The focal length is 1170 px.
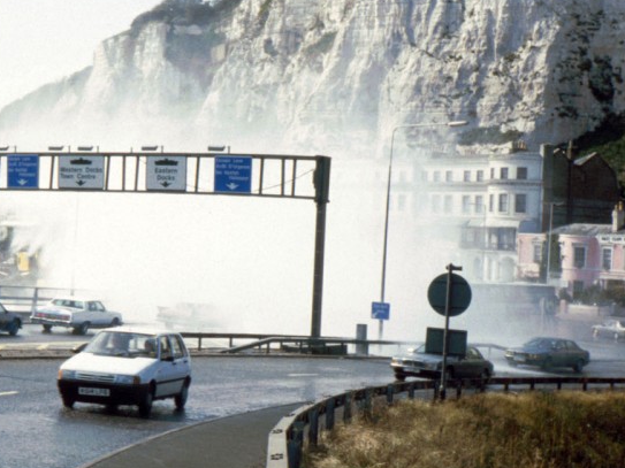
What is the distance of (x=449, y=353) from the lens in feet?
76.4

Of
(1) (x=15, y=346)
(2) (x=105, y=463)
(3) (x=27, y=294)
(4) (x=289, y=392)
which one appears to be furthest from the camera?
(3) (x=27, y=294)

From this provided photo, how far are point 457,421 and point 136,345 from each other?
6.23 metres

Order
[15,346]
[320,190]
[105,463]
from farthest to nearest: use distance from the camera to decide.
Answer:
[320,190], [15,346], [105,463]

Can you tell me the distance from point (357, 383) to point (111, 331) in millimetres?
11430

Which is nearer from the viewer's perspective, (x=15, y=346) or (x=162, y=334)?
(x=162, y=334)

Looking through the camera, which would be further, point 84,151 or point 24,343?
point 84,151

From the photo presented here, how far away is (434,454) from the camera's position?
16.8 meters

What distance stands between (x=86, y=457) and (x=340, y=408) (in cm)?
802

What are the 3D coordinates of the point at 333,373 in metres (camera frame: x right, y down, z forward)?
(0.59, 4.11, 34.93)

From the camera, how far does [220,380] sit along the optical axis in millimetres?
28746

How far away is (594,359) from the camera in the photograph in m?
54.7

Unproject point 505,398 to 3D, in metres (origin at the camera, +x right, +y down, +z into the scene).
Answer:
(4.50, 3.84, 28.08)

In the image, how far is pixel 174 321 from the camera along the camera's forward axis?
6582 cm

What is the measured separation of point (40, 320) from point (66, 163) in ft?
26.2

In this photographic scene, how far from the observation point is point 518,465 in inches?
906

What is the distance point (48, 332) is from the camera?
4420cm

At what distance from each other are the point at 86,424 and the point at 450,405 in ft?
29.9

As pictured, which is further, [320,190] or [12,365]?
[320,190]

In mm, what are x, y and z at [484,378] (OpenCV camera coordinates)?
(4244, 3602, 29816)

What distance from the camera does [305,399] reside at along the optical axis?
25.1 metres

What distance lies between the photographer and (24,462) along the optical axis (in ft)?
43.6

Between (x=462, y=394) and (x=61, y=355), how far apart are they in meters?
10.3
